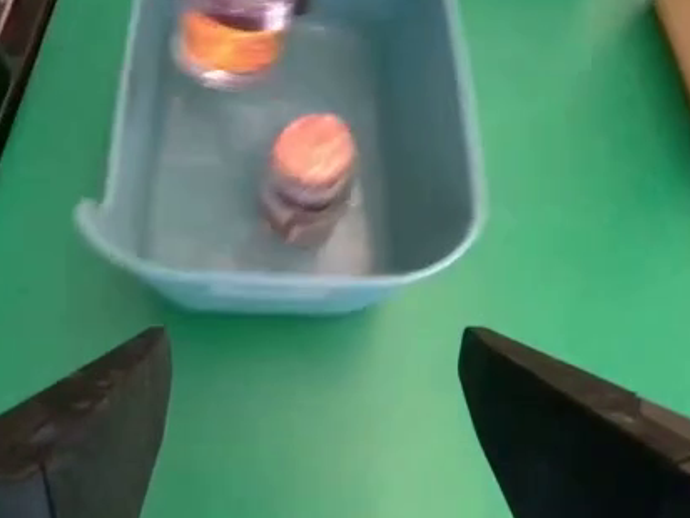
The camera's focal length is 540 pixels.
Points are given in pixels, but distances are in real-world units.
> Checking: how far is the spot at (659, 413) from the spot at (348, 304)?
15.8 cm
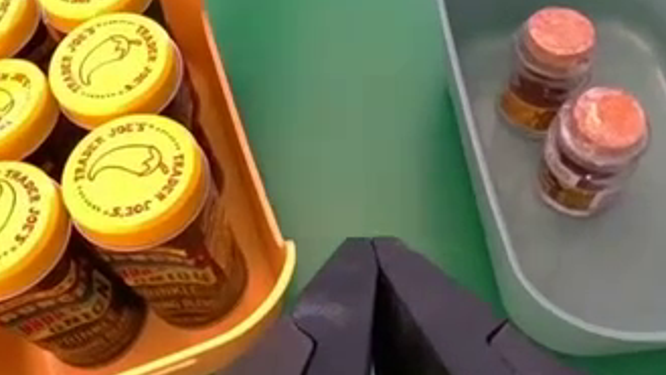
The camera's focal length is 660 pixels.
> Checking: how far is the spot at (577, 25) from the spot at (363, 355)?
27.0 cm
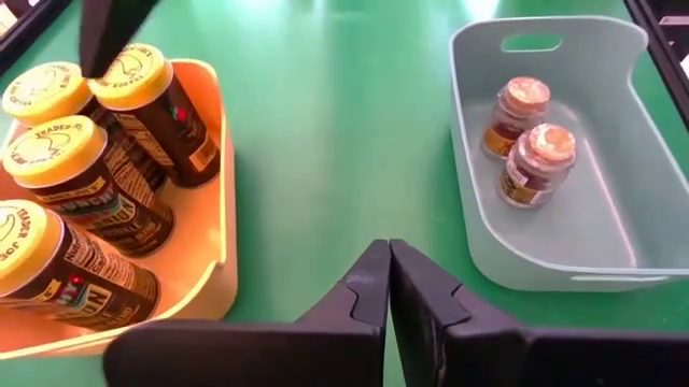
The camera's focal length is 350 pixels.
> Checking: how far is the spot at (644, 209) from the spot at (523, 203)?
7.9 cm
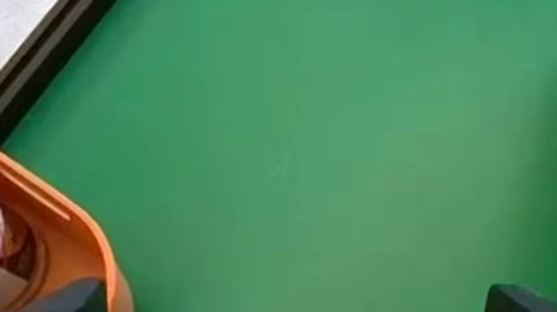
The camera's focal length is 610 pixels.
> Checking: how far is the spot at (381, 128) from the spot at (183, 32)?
13.2 cm
